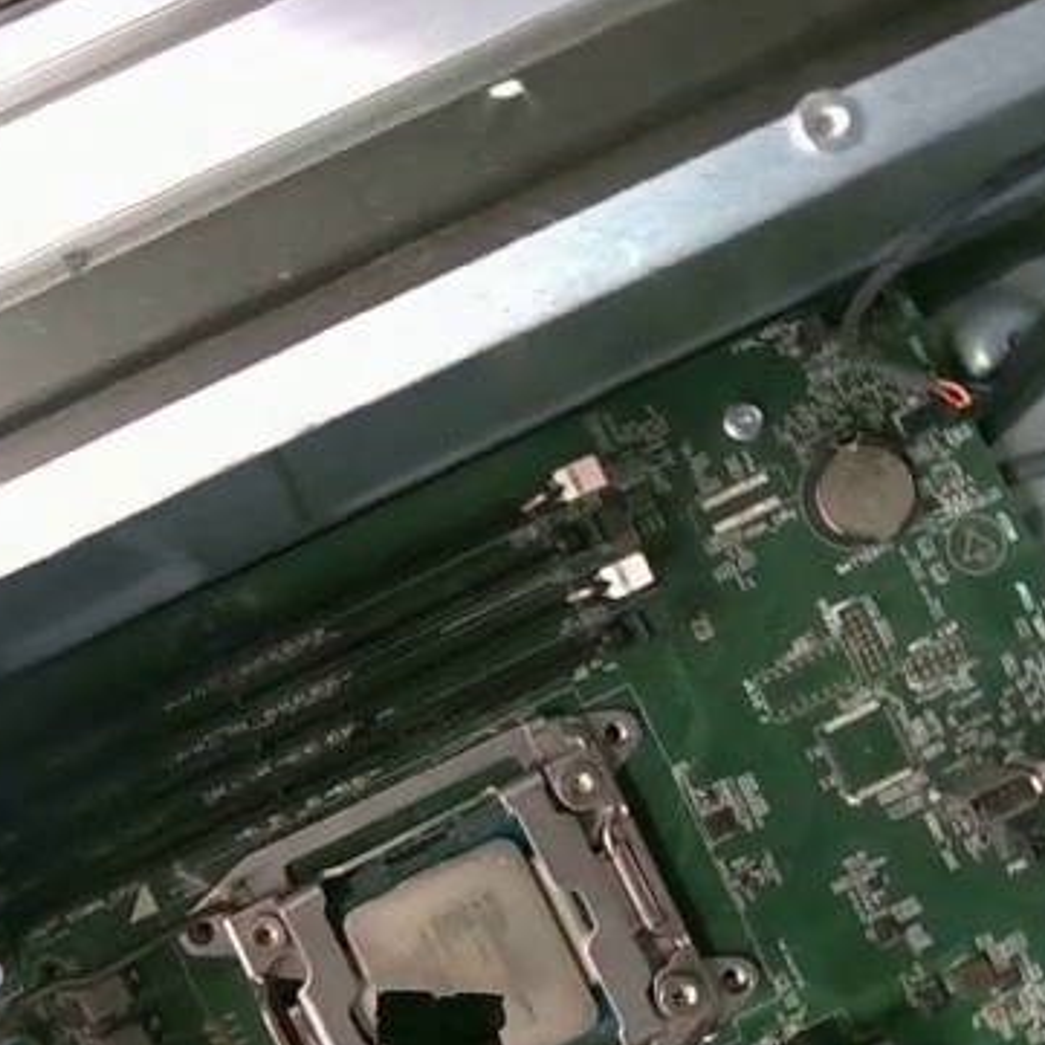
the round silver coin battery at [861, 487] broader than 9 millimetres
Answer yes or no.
Yes

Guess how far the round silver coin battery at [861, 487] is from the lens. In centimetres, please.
About 23.2 centimetres

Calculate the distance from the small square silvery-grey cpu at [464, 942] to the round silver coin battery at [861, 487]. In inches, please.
About 4.8 inches

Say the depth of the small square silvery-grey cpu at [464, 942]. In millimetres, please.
About 226 millimetres

